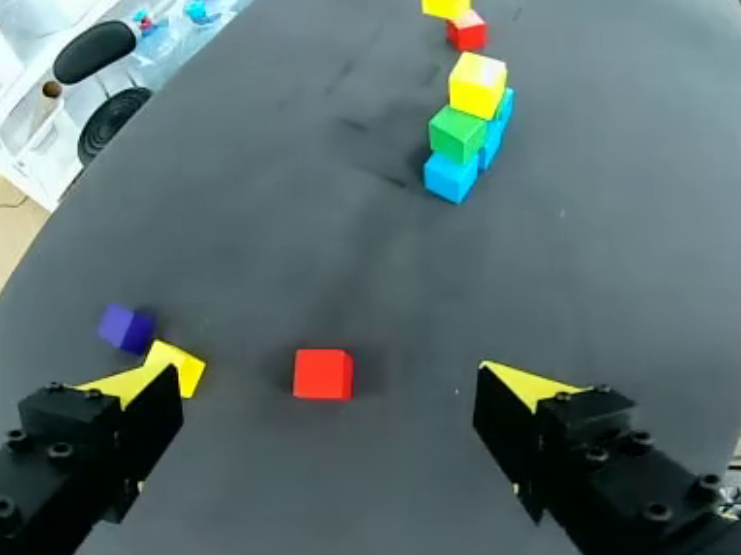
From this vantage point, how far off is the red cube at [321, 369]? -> 0.234 metres
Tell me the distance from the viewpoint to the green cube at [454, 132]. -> 0.258 metres
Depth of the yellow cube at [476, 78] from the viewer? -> 0.239 metres
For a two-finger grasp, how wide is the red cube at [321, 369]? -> 0.034 metres
